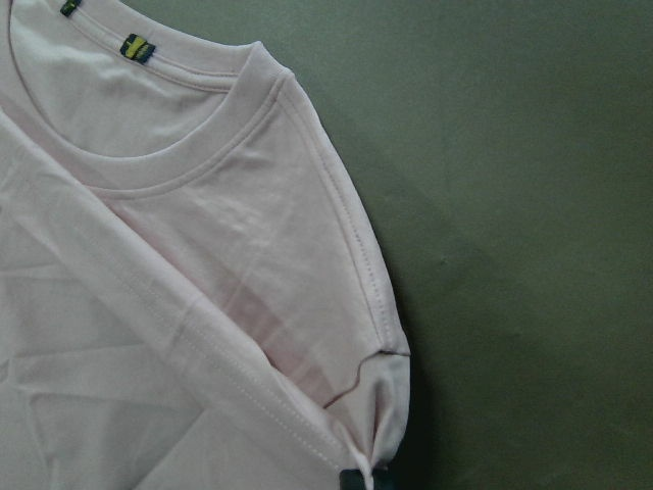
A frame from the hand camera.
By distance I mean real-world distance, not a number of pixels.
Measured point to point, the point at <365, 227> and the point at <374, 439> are 0.083 m apart.
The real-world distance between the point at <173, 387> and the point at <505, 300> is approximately 0.151 m.
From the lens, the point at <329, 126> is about 0.214 m away.
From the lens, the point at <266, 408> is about 0.180 m away.
